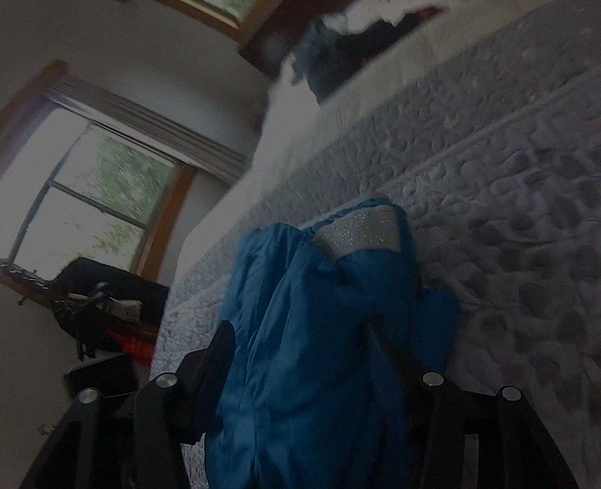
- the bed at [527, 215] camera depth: 0.156 m
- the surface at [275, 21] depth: 2.078 m
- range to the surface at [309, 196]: 0.422 m
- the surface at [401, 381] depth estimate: 0.077 m
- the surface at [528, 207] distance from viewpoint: 0.157 m
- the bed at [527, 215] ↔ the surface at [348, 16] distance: 2.354 m
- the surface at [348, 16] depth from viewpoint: 1.669 m
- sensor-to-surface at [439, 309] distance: 0.174 m
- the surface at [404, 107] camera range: 0.318 m
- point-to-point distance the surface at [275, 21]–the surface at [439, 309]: 2.924 m
